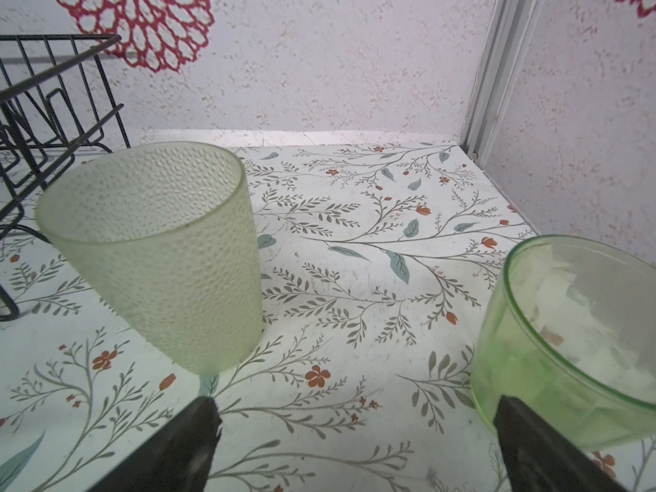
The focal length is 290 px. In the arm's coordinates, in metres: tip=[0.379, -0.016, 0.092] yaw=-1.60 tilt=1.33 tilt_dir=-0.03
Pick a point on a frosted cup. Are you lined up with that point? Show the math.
Frosted cup: at (161, 246)
Going straight down, the gripper lands at: (352, 486)
Error right in the image ≈ -0.072 m
Error up in the image ≈ 0.044 m
Image right, in the arm's axes = (cos(yaw), sin(yaw)) = (cos(-1.60), sin(-1.60)) = (-0.029, -1.000)
Image up, in the arm's axes = (-sin(yaw), cos(yaw)) = (1.000, -0.029)
Move = error right * image right + error up * image up = -0.072 * (-0.029, -1.000) + 0.044 * (1.000, -0.029) = (0.046, 0.071) m
Target = tip + move = (0.379, -0.016) + (0.046, 0.071) = (0.425, 0.055) m
Distance to move = sqrt(0.046^2 + 0.071^2) = 0.085 m
Lined up (within 0.02 m)? 0.085 >= 0.02, so no
